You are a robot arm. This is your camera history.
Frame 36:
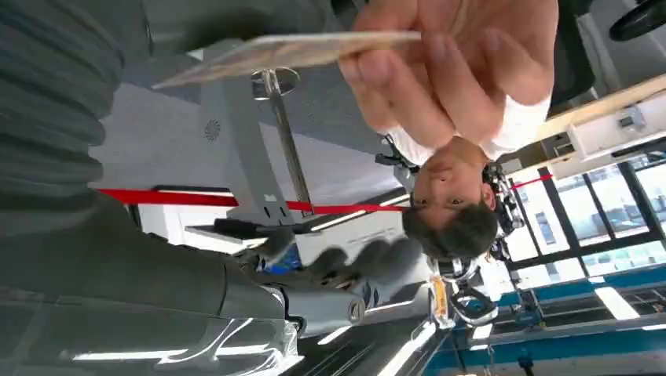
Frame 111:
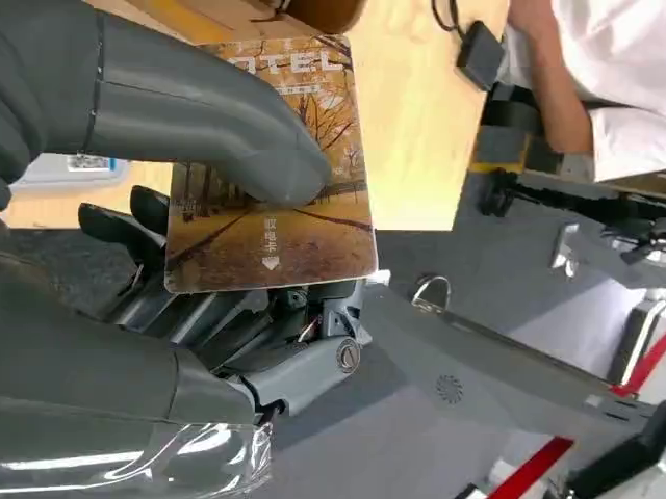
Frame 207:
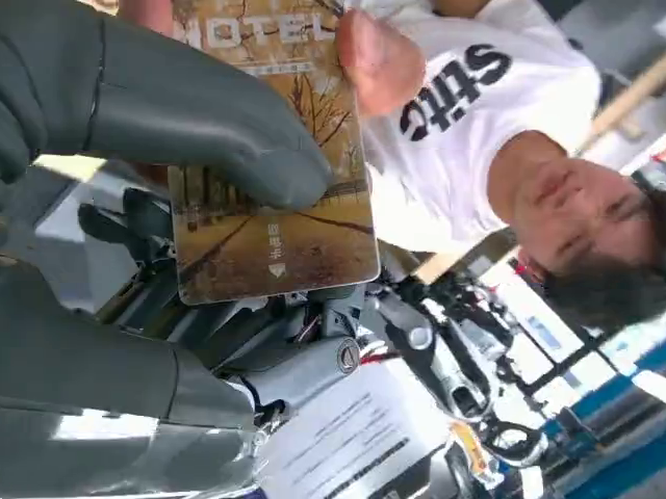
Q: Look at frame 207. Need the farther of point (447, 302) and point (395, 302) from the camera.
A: point (447, 302)
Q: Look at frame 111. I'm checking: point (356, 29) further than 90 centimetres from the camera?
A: no
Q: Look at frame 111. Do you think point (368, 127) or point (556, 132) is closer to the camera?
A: point (368, 127)
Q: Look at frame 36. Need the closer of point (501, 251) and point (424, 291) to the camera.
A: point (501, 251)
